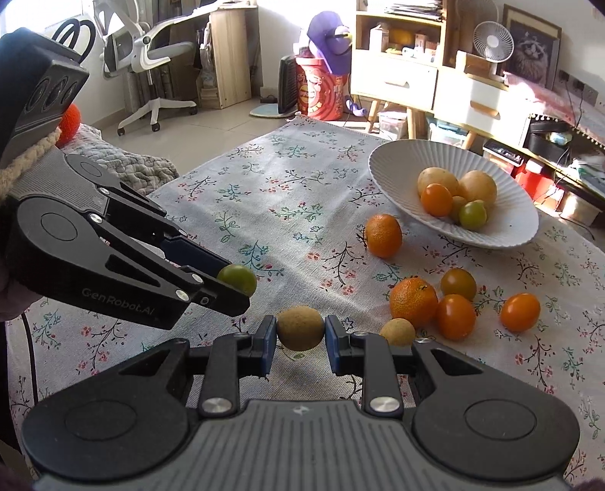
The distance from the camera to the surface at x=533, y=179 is 847 mm.
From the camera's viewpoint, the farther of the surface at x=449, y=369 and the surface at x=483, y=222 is the surface at x=483, y=222.
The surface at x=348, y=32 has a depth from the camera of 995 mm.
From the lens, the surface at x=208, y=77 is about 1533 mm away.
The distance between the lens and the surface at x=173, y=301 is 102 mm.
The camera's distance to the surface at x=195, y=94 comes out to 1676 mm.
